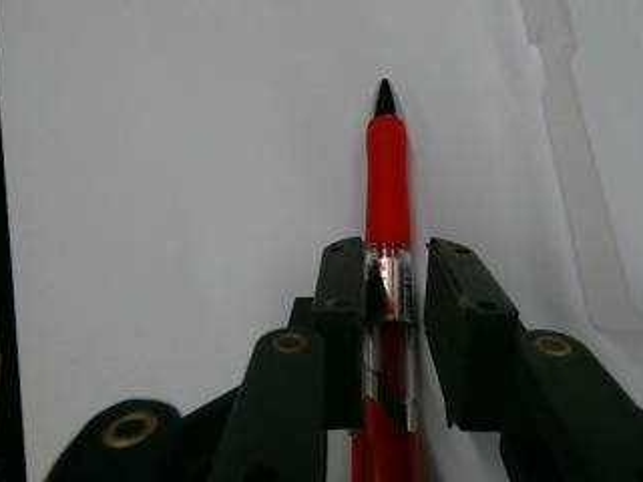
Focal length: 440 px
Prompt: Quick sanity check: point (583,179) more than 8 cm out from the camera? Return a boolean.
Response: true

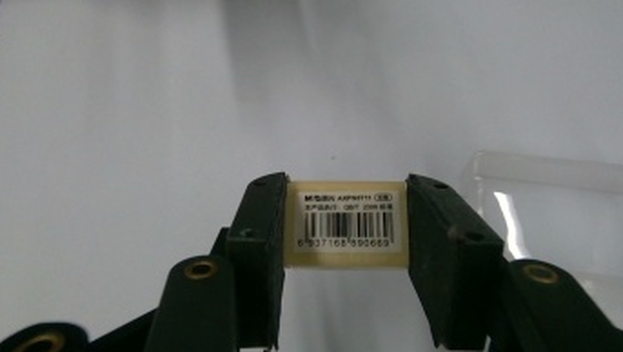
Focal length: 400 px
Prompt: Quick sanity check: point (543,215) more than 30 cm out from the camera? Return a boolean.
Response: false

